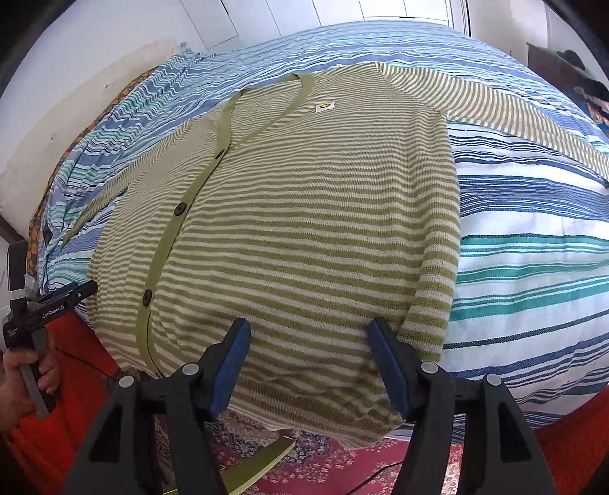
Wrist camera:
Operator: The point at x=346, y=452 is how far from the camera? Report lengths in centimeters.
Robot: 41.5 cm.
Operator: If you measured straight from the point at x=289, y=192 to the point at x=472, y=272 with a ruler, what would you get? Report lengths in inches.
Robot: 5.0 in.
